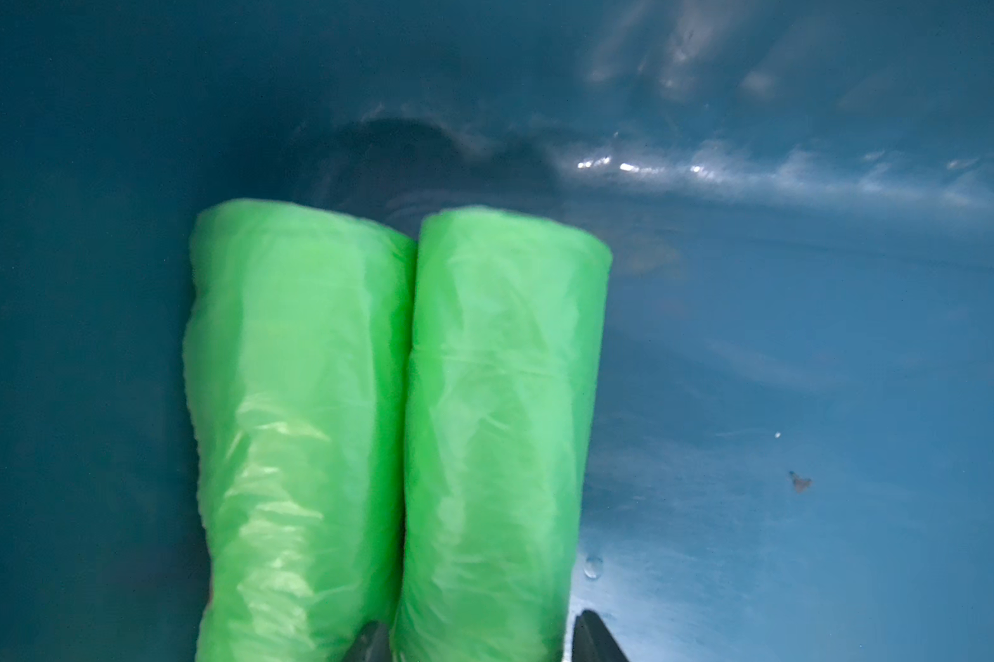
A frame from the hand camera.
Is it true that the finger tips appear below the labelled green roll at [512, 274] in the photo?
yes
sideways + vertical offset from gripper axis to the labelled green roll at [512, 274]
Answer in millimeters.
right by 7 millimeters, then up by 70 millimeters
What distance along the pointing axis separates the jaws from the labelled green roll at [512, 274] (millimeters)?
12 millimeters
